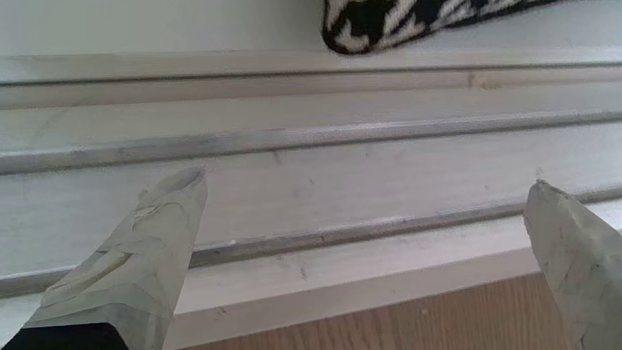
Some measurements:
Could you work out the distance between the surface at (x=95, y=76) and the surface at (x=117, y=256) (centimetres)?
9.5 centimeters.

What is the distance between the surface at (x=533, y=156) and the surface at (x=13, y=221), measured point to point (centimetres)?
21.6 centimeters.

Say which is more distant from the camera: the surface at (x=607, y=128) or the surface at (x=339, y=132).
The surface at (x=607, y=128).

